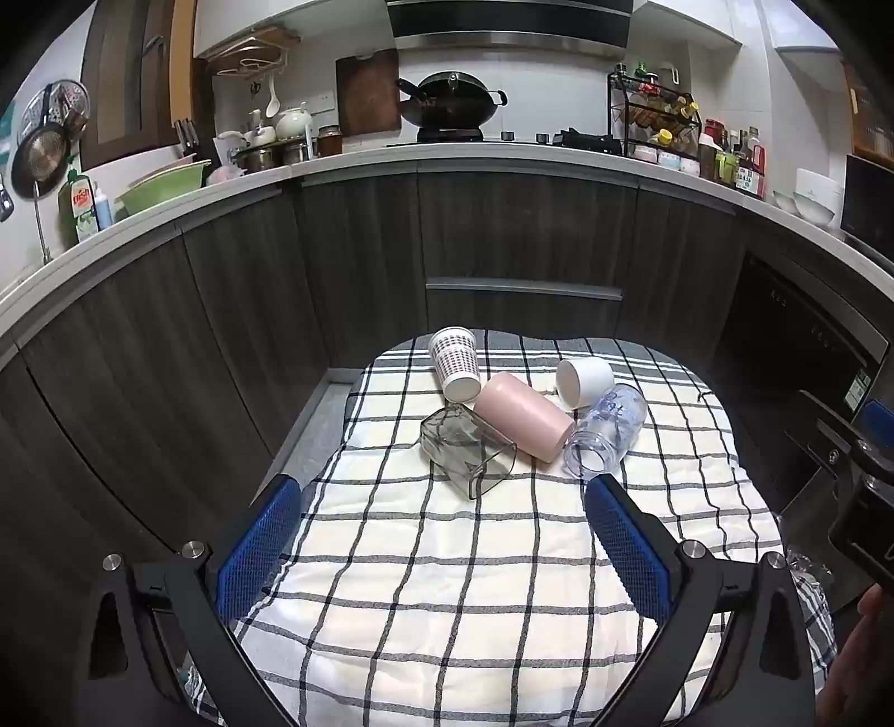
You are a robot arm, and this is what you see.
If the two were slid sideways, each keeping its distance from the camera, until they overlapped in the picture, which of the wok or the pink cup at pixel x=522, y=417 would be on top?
the pink cup
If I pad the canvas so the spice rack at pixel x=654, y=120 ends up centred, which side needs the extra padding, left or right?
right
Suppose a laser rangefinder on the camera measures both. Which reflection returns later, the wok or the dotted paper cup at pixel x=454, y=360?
the wok
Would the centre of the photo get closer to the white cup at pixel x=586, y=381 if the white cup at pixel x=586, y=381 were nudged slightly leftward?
yes
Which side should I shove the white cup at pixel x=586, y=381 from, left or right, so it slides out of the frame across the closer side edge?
left
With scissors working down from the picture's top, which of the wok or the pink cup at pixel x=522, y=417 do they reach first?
the wok
